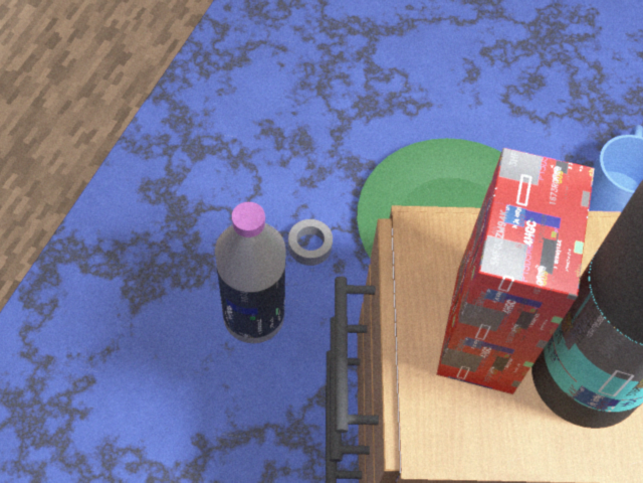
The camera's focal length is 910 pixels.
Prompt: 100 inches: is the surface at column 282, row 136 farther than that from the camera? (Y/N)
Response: N

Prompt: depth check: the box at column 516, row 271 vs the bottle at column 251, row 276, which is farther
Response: the bottle

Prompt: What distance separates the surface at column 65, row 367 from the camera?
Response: 38.5 inches

